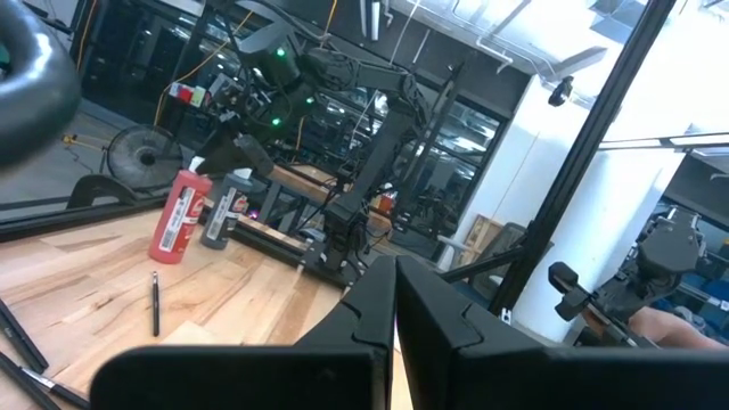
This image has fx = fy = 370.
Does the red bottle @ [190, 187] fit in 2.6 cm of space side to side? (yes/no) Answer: no
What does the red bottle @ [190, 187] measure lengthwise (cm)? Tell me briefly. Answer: From one end to the other, the red bottle @ [190, 187] is roughly 14.2 cm.
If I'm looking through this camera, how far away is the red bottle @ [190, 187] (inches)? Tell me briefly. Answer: The distance from the camera to the red bottle @ [190, 187] is 21.0 in.
